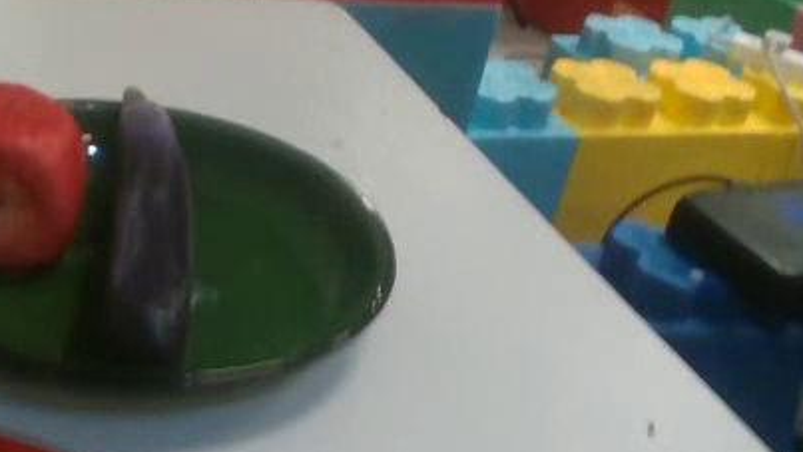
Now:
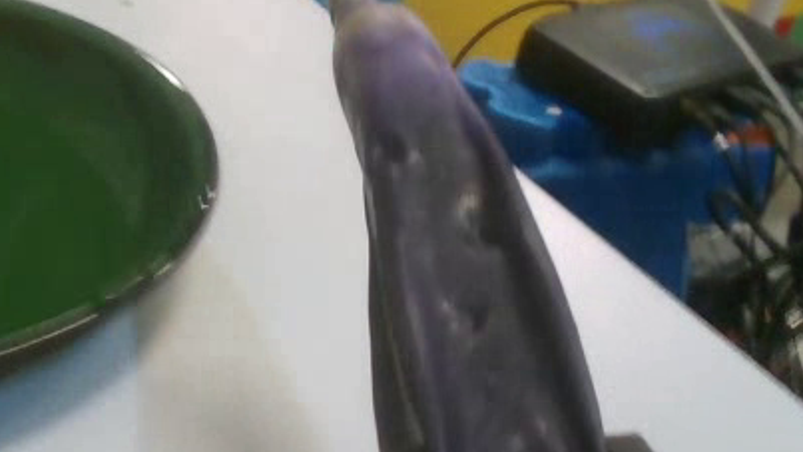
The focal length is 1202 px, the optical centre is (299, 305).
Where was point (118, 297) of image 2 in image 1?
[316, 349]
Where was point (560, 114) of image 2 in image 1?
[703, 279]
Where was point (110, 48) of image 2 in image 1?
[327, 178]
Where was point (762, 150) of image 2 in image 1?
out of view
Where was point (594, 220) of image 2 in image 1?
[725, 378]
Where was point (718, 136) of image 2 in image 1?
out of view
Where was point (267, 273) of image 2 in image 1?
[421, 355]
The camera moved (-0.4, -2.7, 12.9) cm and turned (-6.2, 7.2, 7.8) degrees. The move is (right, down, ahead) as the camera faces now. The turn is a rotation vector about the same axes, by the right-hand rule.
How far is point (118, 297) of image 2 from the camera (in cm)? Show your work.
Match in image 1: (316, 349)
Lens distortion: small
Without the rotation = (316, 349) rotated by (6.2, -7.2, -7.8) degrees = (162, 226)
Disparity in y = 226 - 297 = -71 px
Pixels from centre = 226 - 305 = -79 px
Depth = (focal length * move down - pixels from centre * move ahead) / disparity = (1202 * (-2.7) - (-79) * 12.9) / (-71) = (-3245.4 - (-1019.1)) / (-71) = -2226.3 / (-71) = 31.4 cm
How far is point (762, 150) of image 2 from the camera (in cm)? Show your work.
Match in image 1: out of view, so can't triangulate
Depth ≈ 97.6 cm
